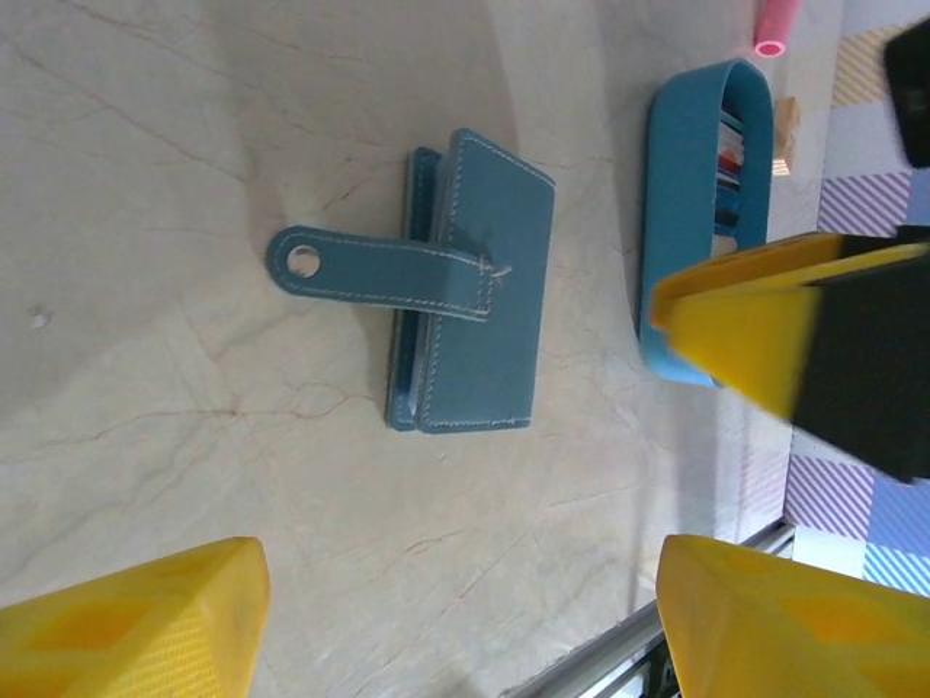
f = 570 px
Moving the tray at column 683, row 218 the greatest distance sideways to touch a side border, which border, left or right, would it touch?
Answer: left
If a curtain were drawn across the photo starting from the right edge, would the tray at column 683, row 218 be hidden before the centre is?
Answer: yes
